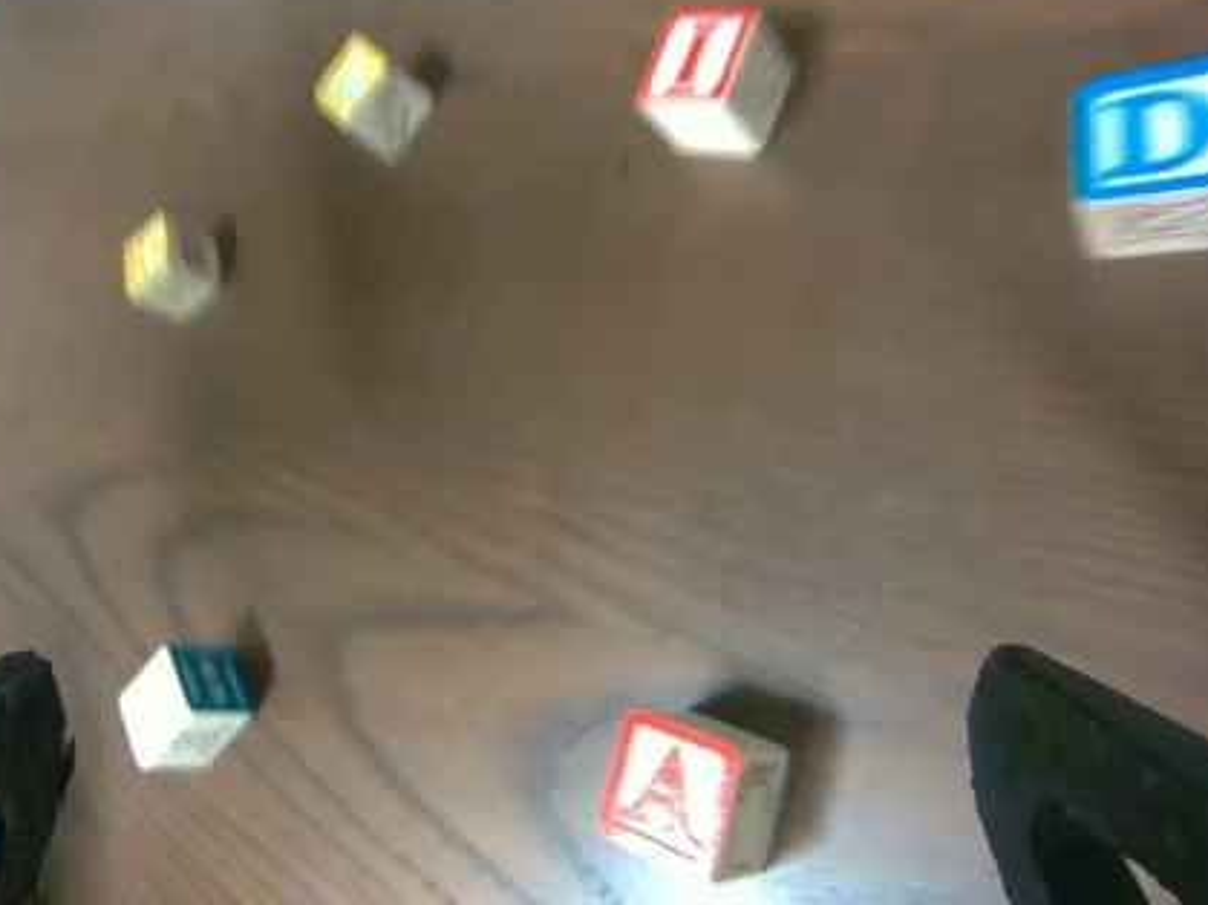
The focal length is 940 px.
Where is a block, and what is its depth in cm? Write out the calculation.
Pixel: (1169, 122)
Edges: (1163, 67), (1178, 248)
Size in the image = √((1178 - 1163)² + (248 - 67)²) = 182 px
Real size ≈ 3.9 cm
Distance from the camera = focal length × real size / size in the image = 940 × 3.9 / 182 = 20.1 cm
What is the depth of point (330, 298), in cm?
38.2
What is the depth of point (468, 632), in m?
0.290
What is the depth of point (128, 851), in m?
0.355
